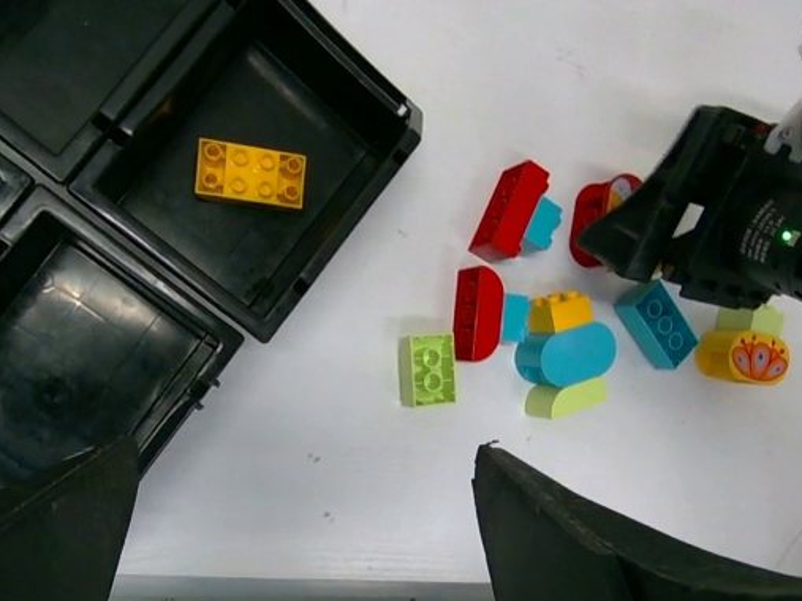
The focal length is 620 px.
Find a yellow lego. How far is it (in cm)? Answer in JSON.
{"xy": [234, 173], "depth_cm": 36.1}
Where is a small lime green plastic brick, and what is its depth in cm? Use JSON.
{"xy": [427, 375], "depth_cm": 40.8}
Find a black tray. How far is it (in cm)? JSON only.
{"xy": [62, 351], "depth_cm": 36.0}
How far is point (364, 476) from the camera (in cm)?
42.4
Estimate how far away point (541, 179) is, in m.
0.409
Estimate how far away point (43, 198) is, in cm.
28.0
